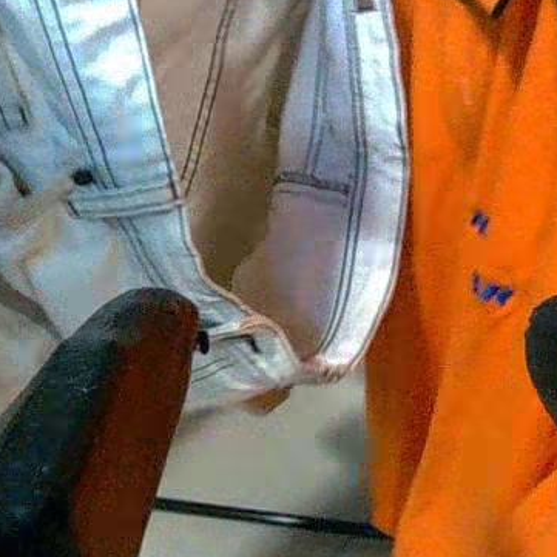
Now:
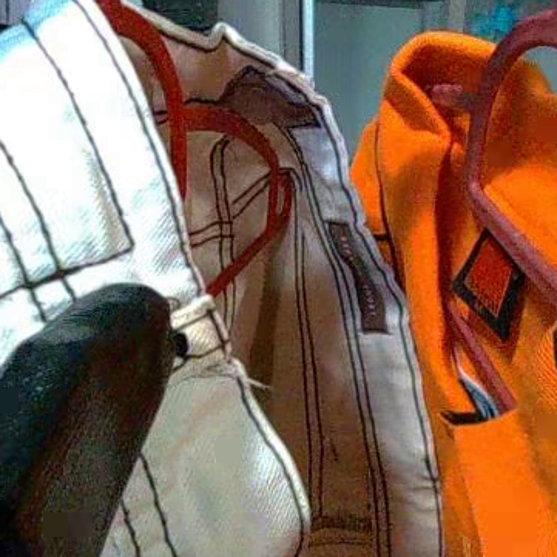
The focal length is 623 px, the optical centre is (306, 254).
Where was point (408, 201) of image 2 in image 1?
out of view
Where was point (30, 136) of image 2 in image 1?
out of view
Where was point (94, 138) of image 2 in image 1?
out of view
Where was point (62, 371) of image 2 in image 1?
on the gripper
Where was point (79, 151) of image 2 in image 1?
out of view
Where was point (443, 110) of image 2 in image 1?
out of view
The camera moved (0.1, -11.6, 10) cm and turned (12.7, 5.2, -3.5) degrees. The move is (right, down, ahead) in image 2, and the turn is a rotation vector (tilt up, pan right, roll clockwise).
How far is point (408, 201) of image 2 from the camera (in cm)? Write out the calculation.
In image 1: out of view, so can't triangulate
Depth ≈ 22.5 cm
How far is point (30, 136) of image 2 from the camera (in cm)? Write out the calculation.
In image 1: out of view, so can't triangulate
Depth ≈ 11.0 cm
